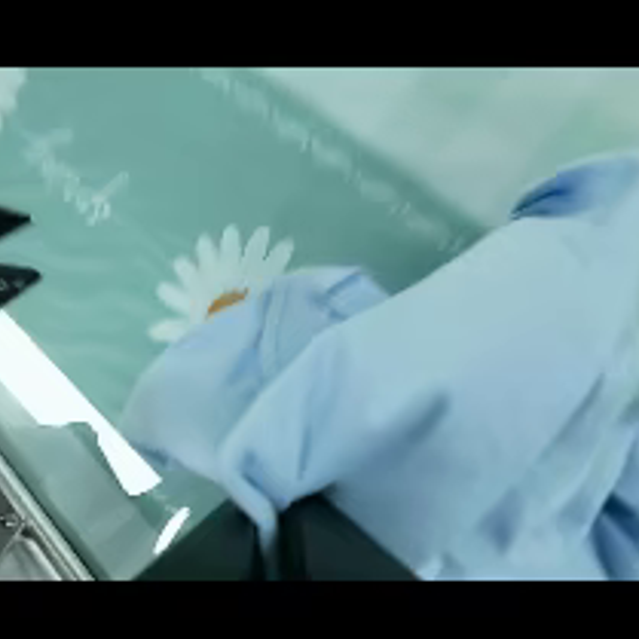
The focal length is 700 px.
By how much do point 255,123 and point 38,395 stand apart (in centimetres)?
23.7

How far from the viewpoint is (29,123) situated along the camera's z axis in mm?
491

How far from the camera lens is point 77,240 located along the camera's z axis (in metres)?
0.46

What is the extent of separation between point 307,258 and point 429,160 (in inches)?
3.27

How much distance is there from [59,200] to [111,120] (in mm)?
65

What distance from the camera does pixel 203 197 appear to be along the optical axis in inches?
16.88

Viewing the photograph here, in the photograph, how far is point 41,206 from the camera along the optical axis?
1.574 feet

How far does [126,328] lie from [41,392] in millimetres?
91

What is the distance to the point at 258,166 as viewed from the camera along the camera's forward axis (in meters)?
0.42

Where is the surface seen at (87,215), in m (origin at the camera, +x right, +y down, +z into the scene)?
(-0.155, -0.070, 0.463)

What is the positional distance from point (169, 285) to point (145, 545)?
0.546 feet

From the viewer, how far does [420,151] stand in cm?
38.6

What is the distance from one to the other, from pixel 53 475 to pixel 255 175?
0.25 meters

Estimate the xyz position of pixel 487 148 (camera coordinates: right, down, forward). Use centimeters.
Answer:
(8.7, -8.8, 37.7)

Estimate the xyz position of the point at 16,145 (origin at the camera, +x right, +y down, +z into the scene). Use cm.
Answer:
(-21.5, -12.4, 49.3)

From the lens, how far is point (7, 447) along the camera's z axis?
0.48 meters

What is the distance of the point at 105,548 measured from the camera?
1.462ft

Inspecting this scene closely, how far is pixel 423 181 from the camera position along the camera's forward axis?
384 mm
